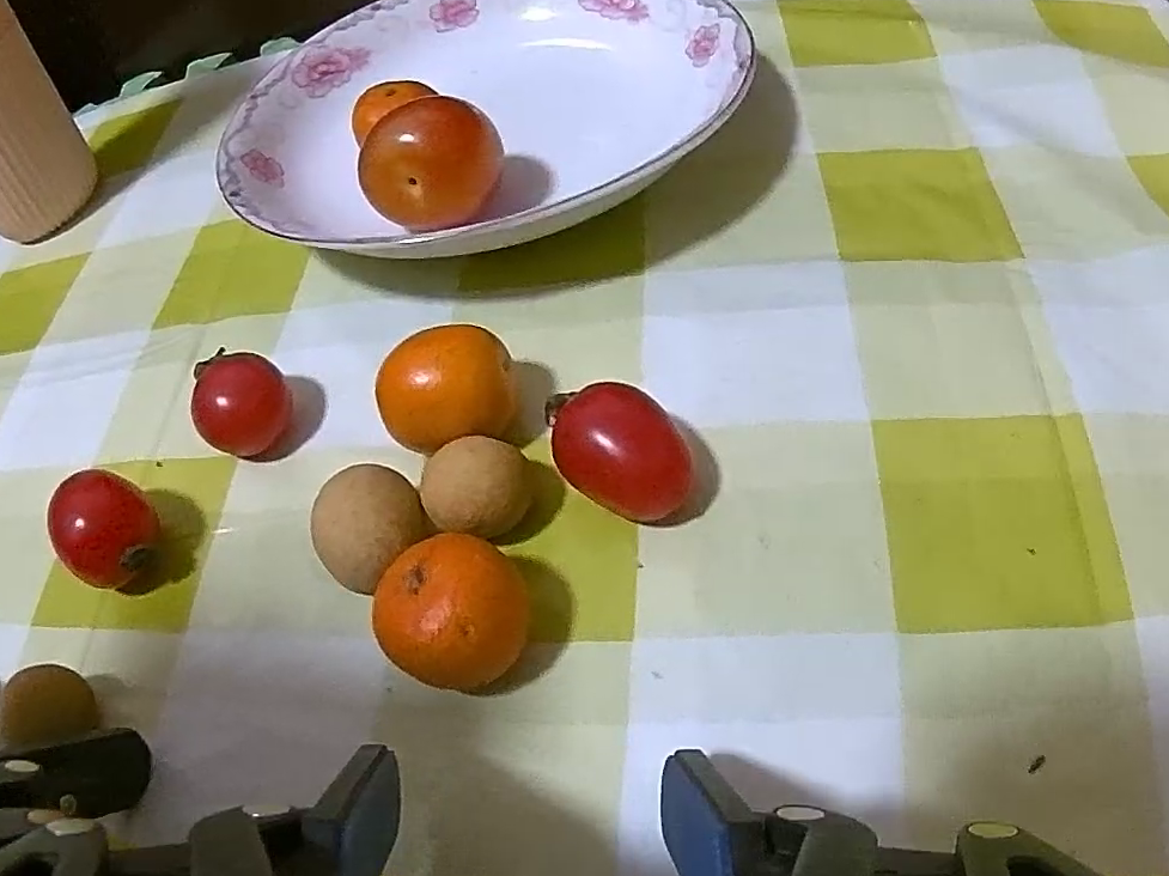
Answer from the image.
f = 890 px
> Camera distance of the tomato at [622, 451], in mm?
~193 millimetres
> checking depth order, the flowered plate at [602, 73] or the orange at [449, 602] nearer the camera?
the orange
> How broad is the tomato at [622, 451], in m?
~0.028 metres
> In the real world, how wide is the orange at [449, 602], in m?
~0.032 metres
